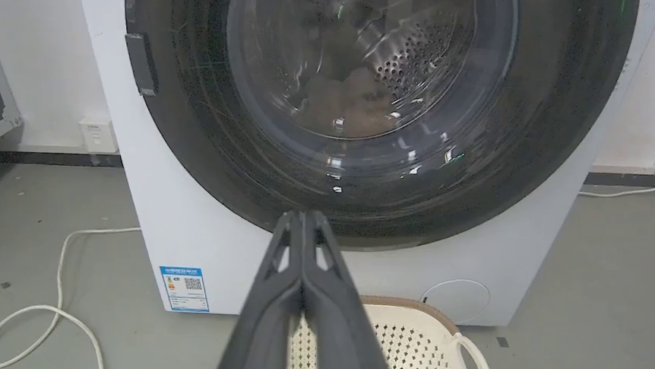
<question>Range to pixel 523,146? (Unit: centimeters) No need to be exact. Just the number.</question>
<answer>41</answer>
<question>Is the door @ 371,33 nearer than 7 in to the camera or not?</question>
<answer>No.</answer>
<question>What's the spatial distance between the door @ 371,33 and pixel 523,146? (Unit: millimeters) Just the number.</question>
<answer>209</answer>
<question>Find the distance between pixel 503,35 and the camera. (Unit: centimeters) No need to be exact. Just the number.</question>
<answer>41</answer>
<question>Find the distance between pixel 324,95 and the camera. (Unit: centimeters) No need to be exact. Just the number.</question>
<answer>47</answer>
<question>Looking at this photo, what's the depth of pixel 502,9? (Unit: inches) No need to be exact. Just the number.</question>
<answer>16</answer>
